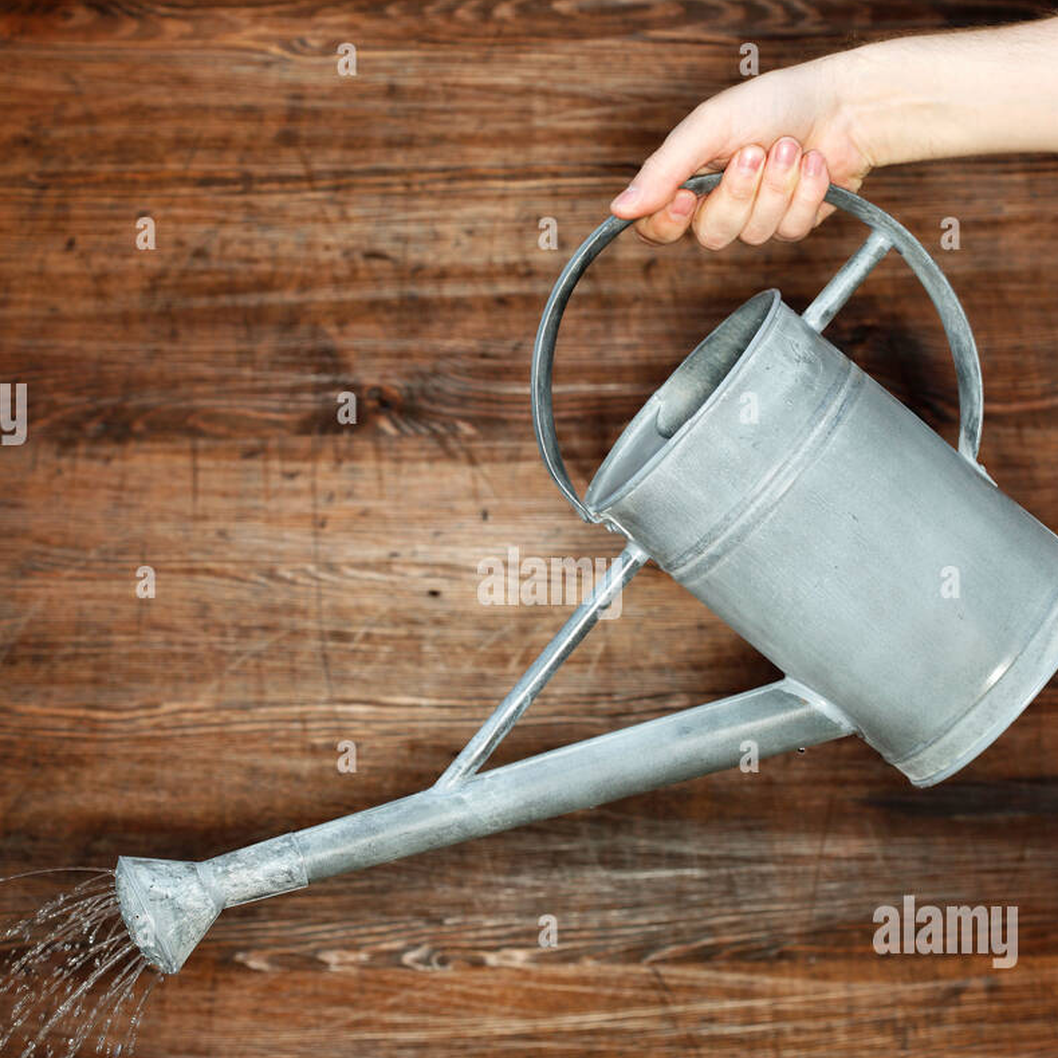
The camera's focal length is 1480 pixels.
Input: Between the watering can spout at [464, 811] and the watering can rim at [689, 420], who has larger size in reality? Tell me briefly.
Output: The watering can spout.
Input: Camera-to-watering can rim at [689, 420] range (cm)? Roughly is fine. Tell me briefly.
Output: About 66 centimetres from the camera.
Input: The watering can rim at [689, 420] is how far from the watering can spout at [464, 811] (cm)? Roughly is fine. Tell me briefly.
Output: Best guess: 25 centimetres.
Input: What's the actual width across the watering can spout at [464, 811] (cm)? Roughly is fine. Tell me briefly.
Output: That'd be about 4 centimetres.
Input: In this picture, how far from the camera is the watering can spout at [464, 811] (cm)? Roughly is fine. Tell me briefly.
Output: Maybe 78 centimetres.
